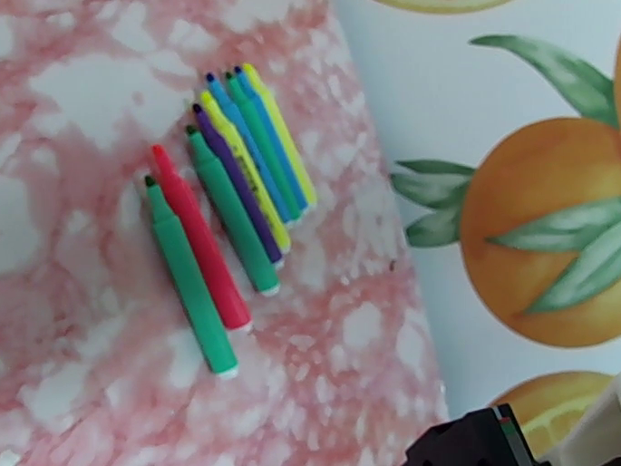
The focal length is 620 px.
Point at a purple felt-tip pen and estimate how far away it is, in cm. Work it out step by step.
Pixel: (210, 132)
Endpoints: (195, 103), (280, 260)
Size in pixels = sqrt((280 - 195)^2 + (260 - 103)^2) = 179 px
True size: about 11.7 cm
Depth = focal length * true size / size in pixels = 620 * 11.7 / 179 = 40.5 cm
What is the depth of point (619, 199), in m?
0.583
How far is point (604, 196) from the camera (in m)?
0.591
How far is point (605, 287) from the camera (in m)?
0.612
